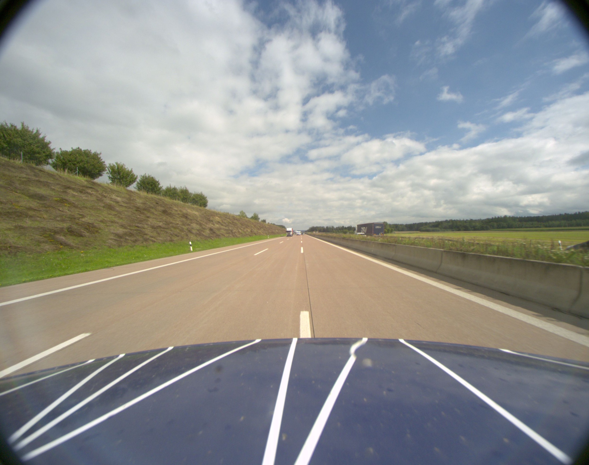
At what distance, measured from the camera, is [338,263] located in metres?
10.7

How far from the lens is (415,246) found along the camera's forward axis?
977 cm

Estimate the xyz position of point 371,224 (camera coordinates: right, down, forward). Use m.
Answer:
(17.84, -2.34, 48.73)

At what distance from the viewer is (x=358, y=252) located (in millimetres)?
15820

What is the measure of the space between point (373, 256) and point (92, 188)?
32.5 meters

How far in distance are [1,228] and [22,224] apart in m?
1.27

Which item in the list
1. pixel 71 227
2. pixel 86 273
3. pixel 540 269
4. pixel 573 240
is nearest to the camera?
pixel 540 269

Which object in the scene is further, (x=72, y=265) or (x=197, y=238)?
(x=197, y=238)

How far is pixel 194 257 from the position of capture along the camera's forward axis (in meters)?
15.7

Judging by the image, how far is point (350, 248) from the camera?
1946 cm

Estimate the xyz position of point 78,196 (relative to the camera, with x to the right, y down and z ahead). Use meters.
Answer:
(-22.53, -4.02, 21.47)

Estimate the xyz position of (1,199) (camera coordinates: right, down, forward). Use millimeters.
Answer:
(-20165, -2414, 14198)

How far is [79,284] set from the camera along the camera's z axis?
25.4 feet

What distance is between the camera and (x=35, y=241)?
499 inches

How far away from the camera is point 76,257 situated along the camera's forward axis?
13.4 metres

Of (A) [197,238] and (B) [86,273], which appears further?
(A) [197,238]

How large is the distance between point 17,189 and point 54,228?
243 inches

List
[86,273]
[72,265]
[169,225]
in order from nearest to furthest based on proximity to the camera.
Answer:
[86,273] → [72,265] → [169,225]

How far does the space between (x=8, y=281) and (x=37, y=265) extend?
262 centimetres

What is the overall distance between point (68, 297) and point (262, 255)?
10.3 meters

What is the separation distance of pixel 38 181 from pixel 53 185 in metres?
1.47

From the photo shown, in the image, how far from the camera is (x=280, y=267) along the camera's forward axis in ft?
32.8
